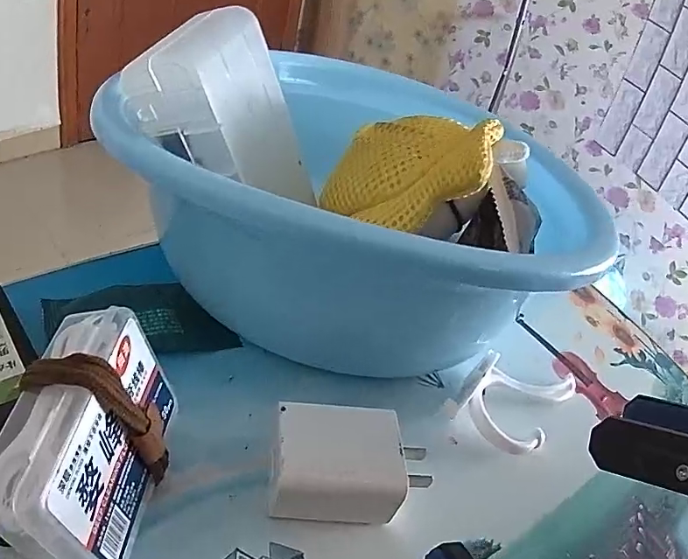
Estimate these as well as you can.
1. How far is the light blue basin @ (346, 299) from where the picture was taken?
Its depth is about 18.7 cm.
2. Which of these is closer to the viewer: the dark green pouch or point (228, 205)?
That would be point (228, 205).
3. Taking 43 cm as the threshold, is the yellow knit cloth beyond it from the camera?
No.
